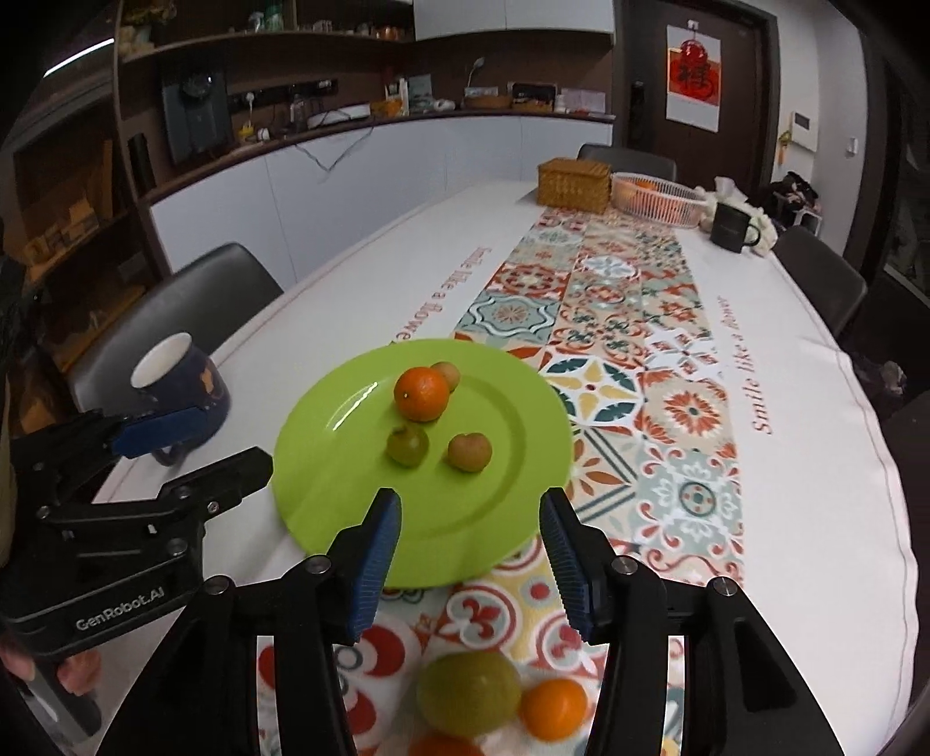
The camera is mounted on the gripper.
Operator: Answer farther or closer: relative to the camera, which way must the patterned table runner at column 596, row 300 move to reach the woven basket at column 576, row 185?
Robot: Farther.
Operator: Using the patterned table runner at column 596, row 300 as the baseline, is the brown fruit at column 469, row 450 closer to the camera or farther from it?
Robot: Closer.
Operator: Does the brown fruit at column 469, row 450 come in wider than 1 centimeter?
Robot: Yes.
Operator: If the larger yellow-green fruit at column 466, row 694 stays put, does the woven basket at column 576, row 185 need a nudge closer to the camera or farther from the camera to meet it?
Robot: Closer.
